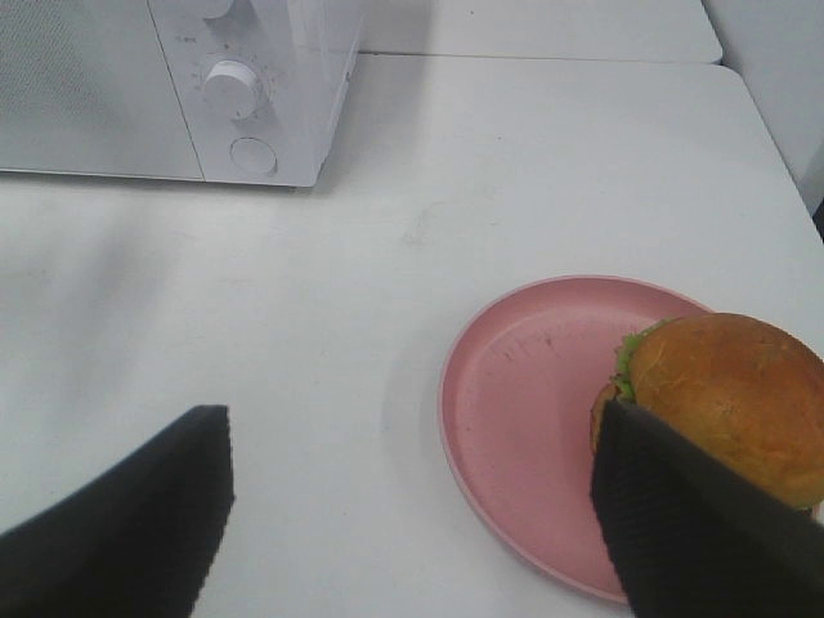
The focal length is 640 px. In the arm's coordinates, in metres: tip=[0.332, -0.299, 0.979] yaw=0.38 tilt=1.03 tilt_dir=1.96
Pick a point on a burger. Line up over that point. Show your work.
Burger: pixel (728, 388)
Going straight down, the gripper lands: below the image
Gap right in the image ≈ 0.147 m
Gap up in the image ≈ 0.094 m
Image right, in the arm's axes = (cos(yaw), sin(yaw)) = (cos(0.38), sin(0.38)) = (0.929, 0.371)
Image up, in the arm's axes = (-sin(yaw), cos(yaw)) = (-0.371, 0.929)
Move = gap right * image right + gap up * image up = 0.147 * (0.929, 0.371) + 0.094 * (-0.371, 0.929) = (0.102, 0.142) m
Target = tip + move = (0.332, -0.299) + (0.102, 0.142) = (0.434, -0.157) m
Length of the move = sqrt(0.102^2 + 0.142^2) = 0.175 m
Lined up before the move (within 0.02 m)? 0.175 >= 0.02, so no
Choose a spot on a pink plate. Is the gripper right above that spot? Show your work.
Pink plate: pixel (515, 412)
Going straight down, the gripper lands: below the image
Gap right in the image ≈ 0.068 m
Gap up in the image ≈ 0.133 m
Image right, in the arm's axes = (cos(yaw), sin(yaw)) = (cos(0.38), sin(0.38)) = (0.929, 0.371)
Image up, in the arm's axes = (-sin(yaw), cos(yaw)) = (-0.371, 0.929)
Move = gap right * image right + gap up * image up = 0.068 * (0.929, 0.371) + 0.133 * (-0.371, 0.929) = (0.014, 0.149) m
Target = tip + move = (0.332, -0.299) + (0.014, 0.149) = (0.346, -0.150) m
Length of the move = sqrt(0.014^2 + 0.149^2) = 0.150 m
Lined up (within 0.02 m)? 0.150 >= 0.02, so no
